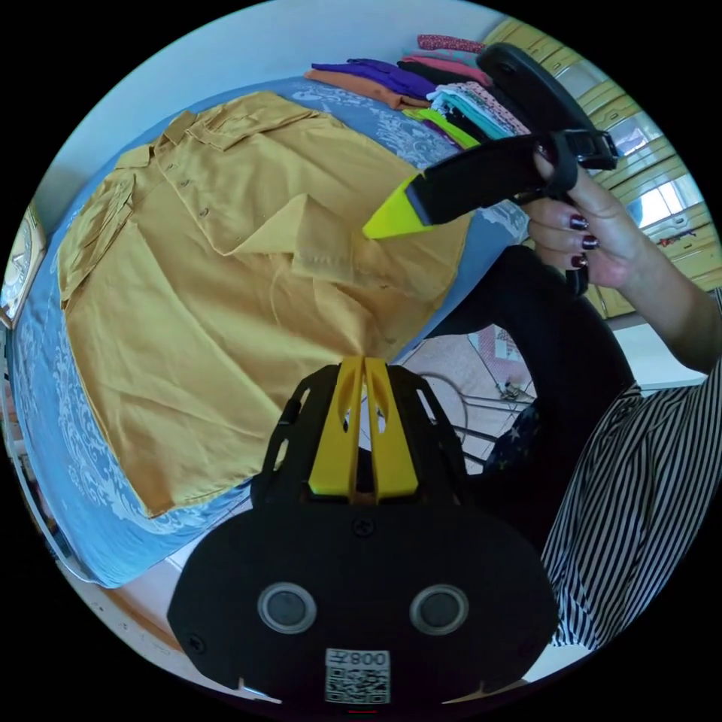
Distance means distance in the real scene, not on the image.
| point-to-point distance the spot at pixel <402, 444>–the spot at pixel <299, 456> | 4 centimeters |
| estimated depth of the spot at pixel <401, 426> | 8 centimeters |
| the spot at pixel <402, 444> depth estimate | 7 centimeters |
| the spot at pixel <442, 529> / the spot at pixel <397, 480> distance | 2 centimeters |
